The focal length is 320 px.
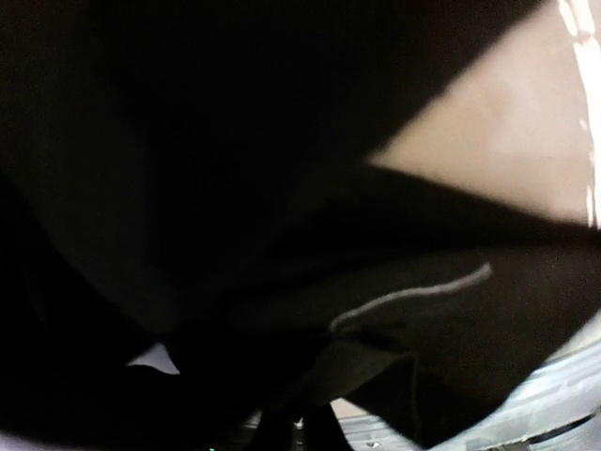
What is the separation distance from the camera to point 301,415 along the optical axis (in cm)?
7.1

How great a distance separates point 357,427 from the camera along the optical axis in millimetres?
181
